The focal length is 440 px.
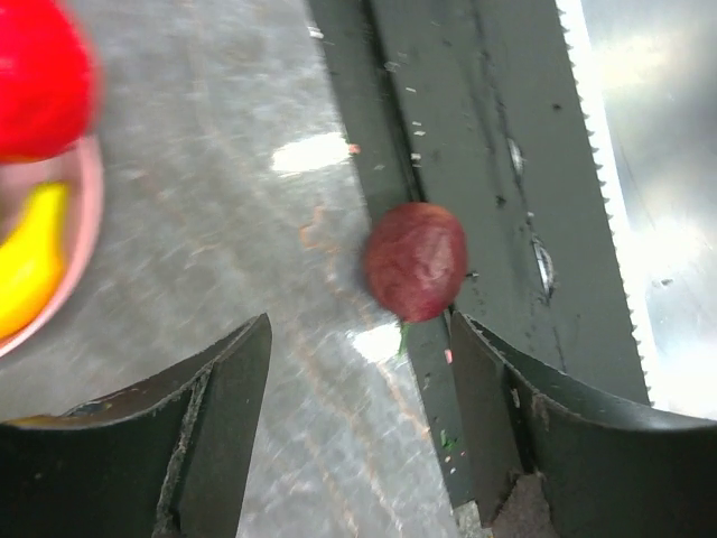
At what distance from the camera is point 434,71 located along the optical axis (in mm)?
262

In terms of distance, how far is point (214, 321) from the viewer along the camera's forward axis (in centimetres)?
25.5

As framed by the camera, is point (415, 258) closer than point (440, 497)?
Yes

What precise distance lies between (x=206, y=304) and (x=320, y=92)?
0.459ft

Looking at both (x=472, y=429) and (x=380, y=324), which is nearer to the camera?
(x=472, y=429)

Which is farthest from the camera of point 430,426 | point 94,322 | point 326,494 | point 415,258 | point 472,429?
point 430,426

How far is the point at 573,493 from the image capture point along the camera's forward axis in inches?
2.52

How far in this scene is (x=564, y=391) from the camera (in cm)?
8.3

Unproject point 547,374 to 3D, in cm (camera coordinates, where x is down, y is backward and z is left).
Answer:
(2.2, -9.3, -3.9)

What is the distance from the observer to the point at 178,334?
0.25m

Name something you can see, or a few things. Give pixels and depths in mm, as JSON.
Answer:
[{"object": "dark plum", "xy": [417, 261], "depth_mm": 221}, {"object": "red apple", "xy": [39, 73], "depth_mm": 164}, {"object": "banana", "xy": [28, 263], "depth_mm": 208}]

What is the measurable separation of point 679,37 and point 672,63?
1.7 cm

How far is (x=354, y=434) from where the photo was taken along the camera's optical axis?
0.888ft

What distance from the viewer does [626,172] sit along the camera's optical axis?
282 mm

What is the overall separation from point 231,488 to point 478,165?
22.5 centimetres

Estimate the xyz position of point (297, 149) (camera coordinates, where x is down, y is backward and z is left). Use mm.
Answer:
(-70, -256, 39)

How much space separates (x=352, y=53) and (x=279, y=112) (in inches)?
2.34

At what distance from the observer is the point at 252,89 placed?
0.821 feet
